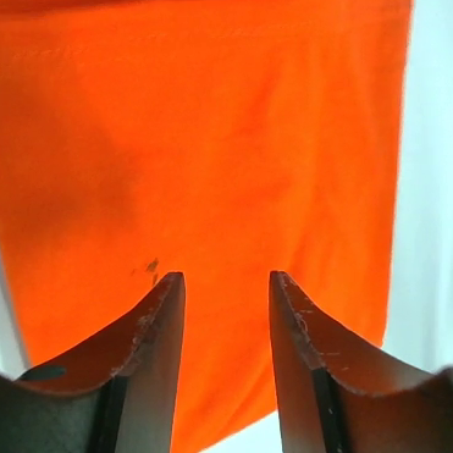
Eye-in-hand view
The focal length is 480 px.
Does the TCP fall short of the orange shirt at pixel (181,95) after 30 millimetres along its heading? yes
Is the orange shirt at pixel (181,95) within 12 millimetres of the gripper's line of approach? no
